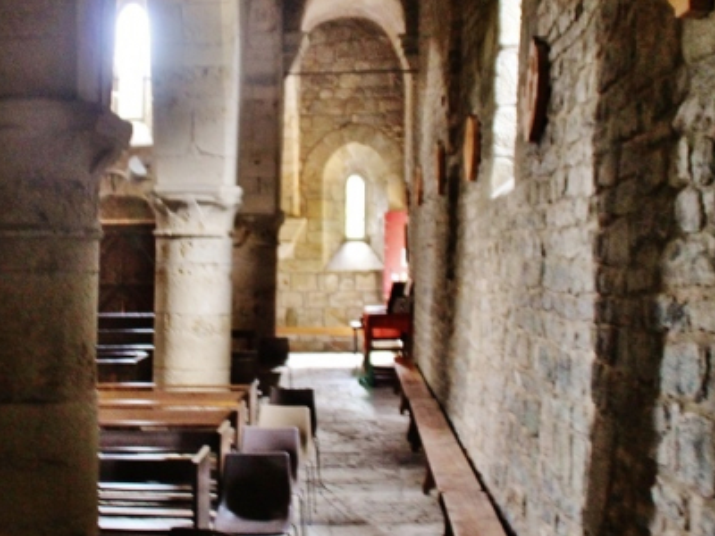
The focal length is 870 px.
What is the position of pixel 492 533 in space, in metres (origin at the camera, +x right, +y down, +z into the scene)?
(0.69, 1.37, 4.72)

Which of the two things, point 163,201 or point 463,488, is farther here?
point 163,201

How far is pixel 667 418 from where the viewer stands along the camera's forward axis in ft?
9.10

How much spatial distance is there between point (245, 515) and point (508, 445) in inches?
63.5

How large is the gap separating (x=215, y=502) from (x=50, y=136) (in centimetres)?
328

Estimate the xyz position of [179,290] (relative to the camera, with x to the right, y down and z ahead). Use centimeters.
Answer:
(-159, 20, 767)

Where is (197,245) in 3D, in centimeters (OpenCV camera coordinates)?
(-143, -20, 766)

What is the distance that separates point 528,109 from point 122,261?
830 cm

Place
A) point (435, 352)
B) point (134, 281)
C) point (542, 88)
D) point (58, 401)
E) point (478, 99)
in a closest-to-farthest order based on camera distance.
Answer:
point (58, 401)
point (542, 88)
point (478, 99)
point (435, 352)
point (134, 281)

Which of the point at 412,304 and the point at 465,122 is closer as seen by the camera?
the point at 465,122

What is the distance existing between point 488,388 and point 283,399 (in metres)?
2.20

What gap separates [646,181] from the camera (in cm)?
297

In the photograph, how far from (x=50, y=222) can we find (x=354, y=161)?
16.2 meters

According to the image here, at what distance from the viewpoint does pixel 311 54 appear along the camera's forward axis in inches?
721

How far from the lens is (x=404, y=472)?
7.88 m

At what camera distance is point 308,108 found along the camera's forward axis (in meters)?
18.5

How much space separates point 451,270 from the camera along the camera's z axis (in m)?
8.24

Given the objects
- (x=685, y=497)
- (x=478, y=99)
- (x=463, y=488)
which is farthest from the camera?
(x=478, y=99)

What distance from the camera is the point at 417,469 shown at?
26.3 feet

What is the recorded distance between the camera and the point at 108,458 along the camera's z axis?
4.62 m

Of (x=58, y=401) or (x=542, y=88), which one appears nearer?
(x=58, y=401)

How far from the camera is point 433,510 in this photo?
6772mm

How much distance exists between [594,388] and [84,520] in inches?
79.1
